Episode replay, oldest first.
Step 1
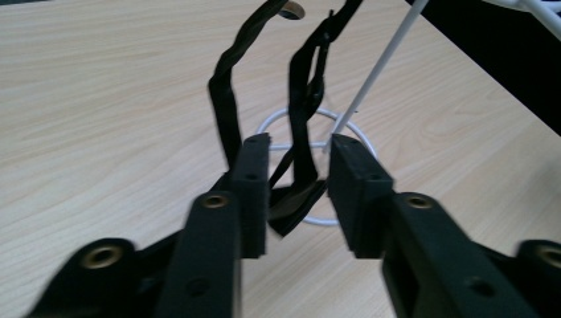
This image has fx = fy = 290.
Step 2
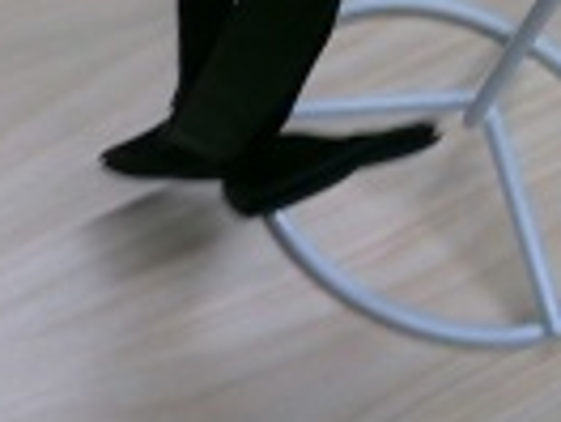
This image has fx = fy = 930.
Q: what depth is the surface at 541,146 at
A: It's 13.3 inches away.
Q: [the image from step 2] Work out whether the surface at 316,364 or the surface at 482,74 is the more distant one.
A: I'd go with the surface at 482,74.
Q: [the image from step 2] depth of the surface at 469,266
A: Roughly 12.0 inches from the viewpoint.
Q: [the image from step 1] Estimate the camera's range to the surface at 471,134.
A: It's about 14.8 inches away.
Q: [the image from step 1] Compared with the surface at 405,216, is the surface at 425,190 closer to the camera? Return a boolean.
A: False
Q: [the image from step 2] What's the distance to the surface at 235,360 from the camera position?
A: Depth: 10.4 inches.
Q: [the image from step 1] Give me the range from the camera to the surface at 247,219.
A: 3.2 inches or so.
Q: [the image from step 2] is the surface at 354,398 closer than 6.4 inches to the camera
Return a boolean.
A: False
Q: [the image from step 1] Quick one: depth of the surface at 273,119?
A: About 12.1 inches.
